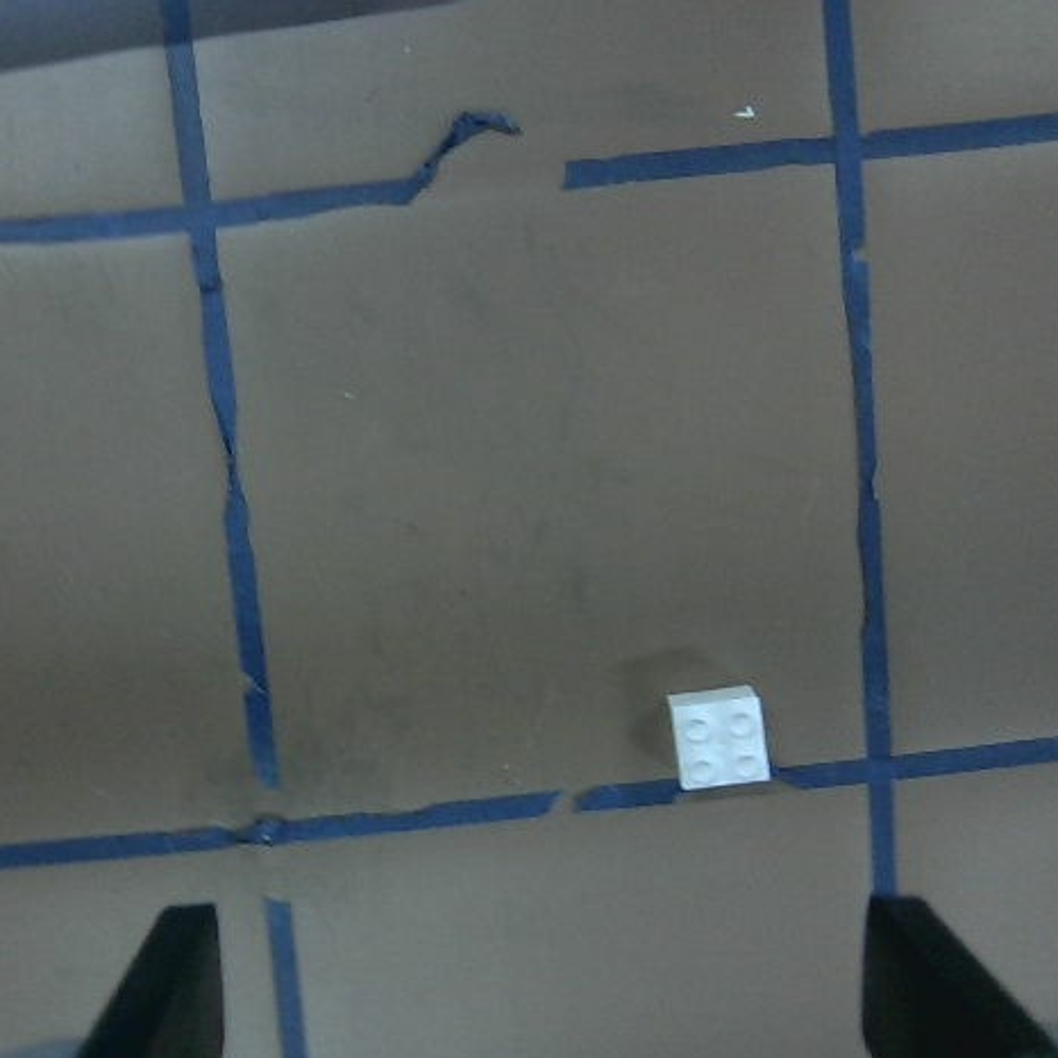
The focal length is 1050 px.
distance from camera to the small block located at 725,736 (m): 0.384
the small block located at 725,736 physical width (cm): 3.3
